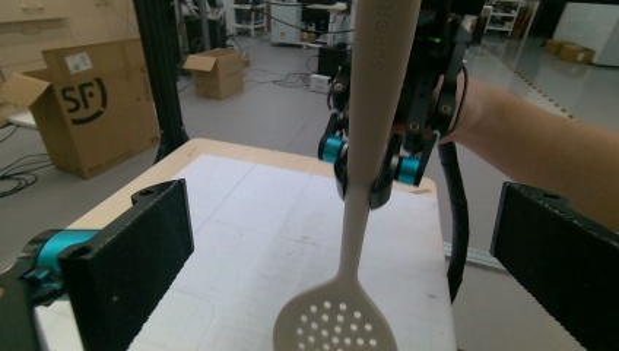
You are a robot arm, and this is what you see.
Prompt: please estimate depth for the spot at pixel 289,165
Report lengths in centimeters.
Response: 70.4 cm

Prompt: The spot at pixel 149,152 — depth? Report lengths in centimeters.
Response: 199.6 cm

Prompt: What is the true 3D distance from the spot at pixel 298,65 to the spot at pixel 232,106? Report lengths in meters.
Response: 1.670 m

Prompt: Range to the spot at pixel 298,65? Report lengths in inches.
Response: 161.1 in

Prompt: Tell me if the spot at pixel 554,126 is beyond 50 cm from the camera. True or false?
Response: False

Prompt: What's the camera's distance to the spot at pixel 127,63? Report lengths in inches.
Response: 67.4 in

